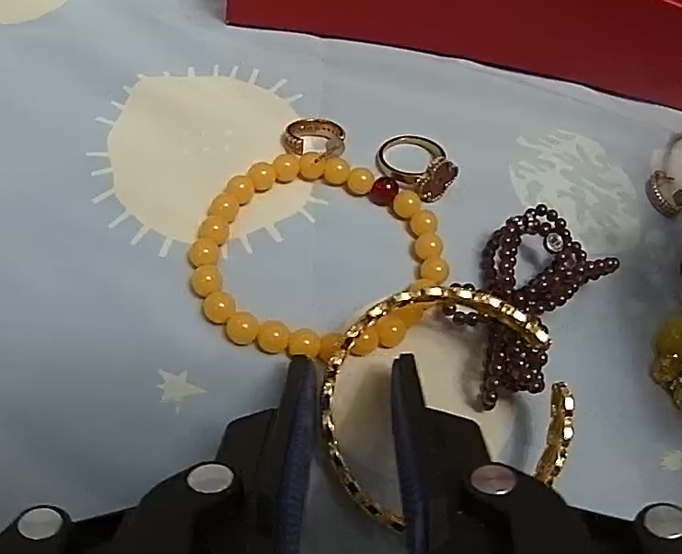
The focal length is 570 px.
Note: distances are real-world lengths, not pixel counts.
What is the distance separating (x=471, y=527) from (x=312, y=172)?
10.8cm

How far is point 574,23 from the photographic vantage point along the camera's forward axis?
0.563 ft

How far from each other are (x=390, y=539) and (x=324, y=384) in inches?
1.54

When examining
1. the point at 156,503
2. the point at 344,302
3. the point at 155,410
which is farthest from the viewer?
the point at 344,302

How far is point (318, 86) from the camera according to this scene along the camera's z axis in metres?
0.174

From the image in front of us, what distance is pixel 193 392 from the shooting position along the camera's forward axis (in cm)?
12.4

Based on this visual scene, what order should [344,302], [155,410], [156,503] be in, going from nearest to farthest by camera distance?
1. [156,503]
2. [155,410]
3. [344,302]

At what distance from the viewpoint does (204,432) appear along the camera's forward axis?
121 mm

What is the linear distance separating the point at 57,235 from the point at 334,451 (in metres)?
0.088

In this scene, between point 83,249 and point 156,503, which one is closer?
point 156,503

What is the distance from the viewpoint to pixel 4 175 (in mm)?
138

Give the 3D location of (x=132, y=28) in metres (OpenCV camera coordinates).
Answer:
(-0.073, -0.084, 0.172)

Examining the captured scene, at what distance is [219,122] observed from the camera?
0.524ft

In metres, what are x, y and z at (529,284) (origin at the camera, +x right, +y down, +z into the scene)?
(0.052, 0.003, 0.150)

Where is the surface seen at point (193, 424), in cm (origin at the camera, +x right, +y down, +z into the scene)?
(-3.3, 3.3, 12.1)

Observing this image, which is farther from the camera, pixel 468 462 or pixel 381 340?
pixel 381 340

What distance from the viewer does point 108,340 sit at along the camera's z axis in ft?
0.411

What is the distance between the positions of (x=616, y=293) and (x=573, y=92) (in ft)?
0.284

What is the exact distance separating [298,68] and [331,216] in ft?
0.190

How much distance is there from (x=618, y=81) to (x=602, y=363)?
0.387ft

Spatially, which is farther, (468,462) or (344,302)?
(344,302)

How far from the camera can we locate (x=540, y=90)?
0.194m

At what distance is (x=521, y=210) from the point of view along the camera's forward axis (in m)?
0.166
